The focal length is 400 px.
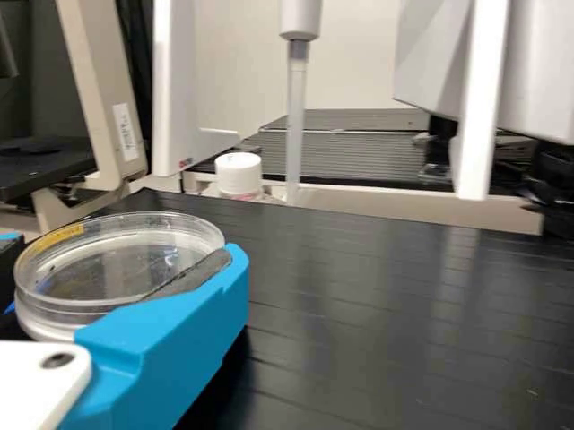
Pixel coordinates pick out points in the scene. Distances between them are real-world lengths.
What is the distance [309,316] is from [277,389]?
0.05 metres

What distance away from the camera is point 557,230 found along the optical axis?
0.858 ft

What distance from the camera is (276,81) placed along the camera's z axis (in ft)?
3.77

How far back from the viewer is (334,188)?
1.317ft

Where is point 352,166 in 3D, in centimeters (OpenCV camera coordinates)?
(7.2, -5.4, 44.7)

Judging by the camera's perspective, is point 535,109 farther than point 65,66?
No

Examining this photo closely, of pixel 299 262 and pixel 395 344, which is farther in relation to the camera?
pixel 299 262

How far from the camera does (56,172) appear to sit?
376 mm

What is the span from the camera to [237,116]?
4.052ft

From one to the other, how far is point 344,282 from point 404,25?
1.477 feet

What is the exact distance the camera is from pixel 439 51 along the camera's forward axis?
0.43m

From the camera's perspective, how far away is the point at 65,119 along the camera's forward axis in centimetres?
101.0

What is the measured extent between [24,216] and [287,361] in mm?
389

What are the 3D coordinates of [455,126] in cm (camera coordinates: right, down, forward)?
(21.3, -11.1, 51.4)

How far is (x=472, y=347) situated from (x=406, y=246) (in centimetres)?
9.5

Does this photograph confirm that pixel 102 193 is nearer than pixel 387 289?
No

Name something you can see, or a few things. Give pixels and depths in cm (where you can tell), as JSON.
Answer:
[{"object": "petri dish", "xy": [98, 268]}, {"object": "black shelf", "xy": [404, 313], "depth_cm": 19.1}]

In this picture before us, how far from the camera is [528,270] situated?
0.22m
